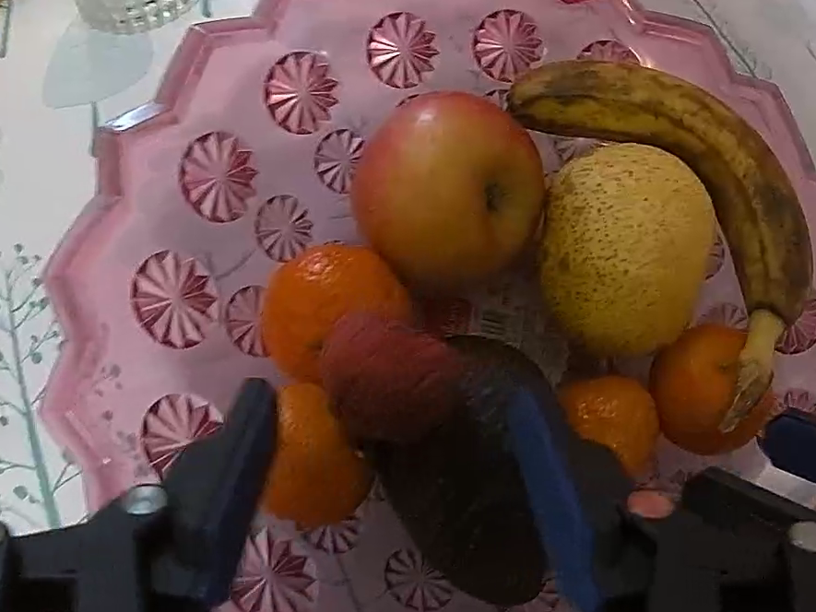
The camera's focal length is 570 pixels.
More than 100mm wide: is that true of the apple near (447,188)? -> No
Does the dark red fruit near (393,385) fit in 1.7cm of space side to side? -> No
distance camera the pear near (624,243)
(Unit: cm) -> 15.7
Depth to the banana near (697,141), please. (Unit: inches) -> 6.9
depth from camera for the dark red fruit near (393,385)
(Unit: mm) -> 126
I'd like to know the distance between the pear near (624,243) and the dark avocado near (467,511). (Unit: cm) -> 8.7
